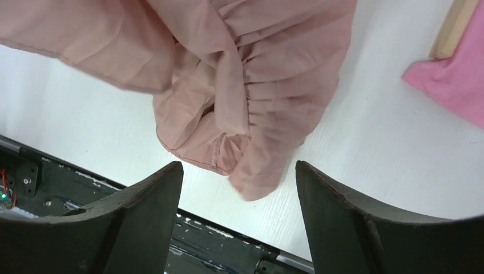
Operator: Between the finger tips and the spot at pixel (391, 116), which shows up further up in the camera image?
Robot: the spot at pixel (391, 116)
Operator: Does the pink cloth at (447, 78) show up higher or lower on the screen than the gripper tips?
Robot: higher
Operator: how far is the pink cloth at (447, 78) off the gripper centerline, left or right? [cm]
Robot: 24.8 cm to the right
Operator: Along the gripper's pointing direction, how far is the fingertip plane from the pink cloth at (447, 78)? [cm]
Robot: roughly 15.8 cm
